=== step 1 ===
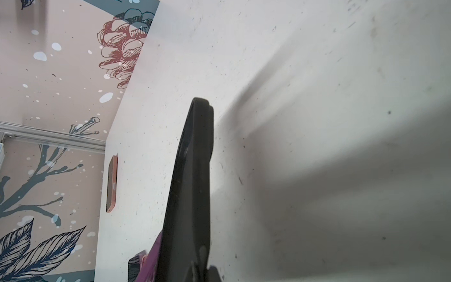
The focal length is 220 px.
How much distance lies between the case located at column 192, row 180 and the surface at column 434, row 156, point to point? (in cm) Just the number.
10.5

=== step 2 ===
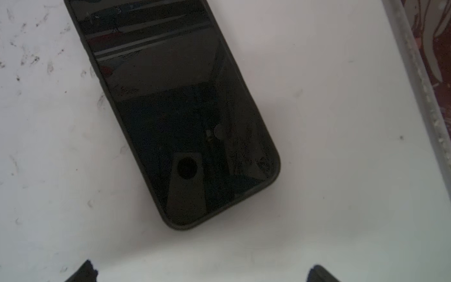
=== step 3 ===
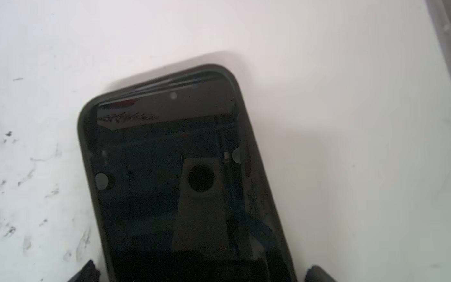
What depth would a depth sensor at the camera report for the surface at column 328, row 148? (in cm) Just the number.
10.9

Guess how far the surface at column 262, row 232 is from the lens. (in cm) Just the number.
9.0

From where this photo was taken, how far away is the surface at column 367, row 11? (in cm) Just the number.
12.4

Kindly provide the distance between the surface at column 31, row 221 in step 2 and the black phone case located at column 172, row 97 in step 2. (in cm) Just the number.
10.3

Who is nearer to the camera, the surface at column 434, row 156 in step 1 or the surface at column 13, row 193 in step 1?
surface at column 434, row 156 in step 1

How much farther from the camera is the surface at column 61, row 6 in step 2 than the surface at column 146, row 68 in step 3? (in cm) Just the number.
2.2

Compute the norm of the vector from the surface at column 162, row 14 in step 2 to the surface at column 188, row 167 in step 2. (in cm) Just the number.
8.5

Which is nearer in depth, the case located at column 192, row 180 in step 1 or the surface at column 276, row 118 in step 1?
case located at column 192, row 180 in step 1

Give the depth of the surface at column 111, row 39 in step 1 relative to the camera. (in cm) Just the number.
57.3

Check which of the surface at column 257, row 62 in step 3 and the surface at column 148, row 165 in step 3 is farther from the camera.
surface at column 257, row 62 in step 3

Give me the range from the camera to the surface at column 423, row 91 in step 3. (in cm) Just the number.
12.0

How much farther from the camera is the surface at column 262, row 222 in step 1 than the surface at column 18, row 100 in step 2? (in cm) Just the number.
5.0

